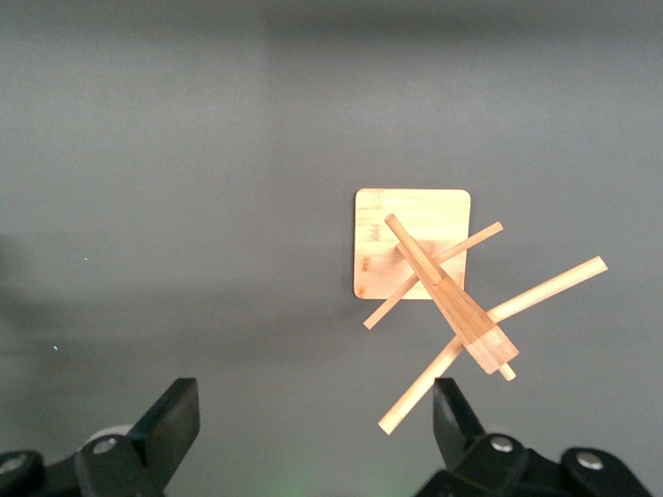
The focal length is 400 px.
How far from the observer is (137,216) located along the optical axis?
0.578 m

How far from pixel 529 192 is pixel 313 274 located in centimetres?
33.0

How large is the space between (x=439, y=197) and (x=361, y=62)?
21.0 cm

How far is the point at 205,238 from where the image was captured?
58.3cm

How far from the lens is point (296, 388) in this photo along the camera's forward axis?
0.628 m

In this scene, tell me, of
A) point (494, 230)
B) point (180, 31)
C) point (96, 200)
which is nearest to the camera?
point (494, 230)

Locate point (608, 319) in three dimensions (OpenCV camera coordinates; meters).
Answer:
(0.414, 0.105, 0.600)

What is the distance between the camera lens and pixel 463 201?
0.558 meters

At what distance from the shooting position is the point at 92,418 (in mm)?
643

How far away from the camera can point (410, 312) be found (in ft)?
1.972

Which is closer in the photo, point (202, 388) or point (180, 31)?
point (180, 31)

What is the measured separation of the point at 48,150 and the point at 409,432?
68.6cm

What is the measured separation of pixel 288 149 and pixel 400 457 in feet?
1.694

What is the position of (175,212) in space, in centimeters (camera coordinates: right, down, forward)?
(-22.9, -5.4, 57.6)

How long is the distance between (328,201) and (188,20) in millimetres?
302

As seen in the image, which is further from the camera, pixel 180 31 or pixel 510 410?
pixel 510 410

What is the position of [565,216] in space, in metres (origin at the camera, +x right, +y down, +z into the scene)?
(0.330, -0.048, 0.570)

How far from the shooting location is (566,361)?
614 millimetres

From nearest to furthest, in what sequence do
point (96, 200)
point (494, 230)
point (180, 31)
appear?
point (494, 230) < point (180, 31) < point (96, 200)

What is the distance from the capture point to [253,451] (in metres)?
0.652

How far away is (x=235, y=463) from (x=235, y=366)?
175mm

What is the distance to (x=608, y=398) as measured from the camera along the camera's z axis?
625 mm
